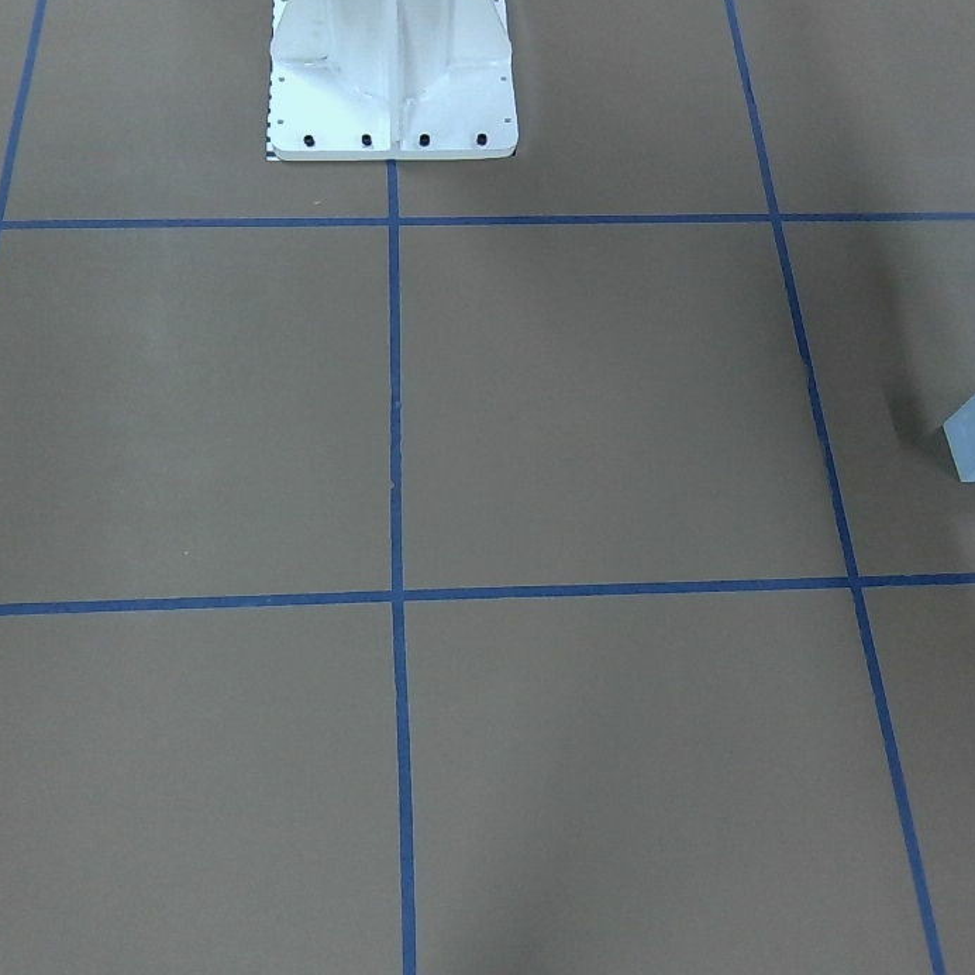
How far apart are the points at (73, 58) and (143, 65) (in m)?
0.075
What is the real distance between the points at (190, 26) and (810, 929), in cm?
107.9
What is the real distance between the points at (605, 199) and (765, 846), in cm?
64.4
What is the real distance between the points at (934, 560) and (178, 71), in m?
0.923
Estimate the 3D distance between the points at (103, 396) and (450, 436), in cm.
32.0
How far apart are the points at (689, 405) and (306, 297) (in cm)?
38.6
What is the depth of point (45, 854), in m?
0.739
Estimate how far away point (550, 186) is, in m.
1.025
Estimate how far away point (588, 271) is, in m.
0.982
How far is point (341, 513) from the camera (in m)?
0.862
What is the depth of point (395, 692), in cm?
80.3
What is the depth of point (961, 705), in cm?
81.6
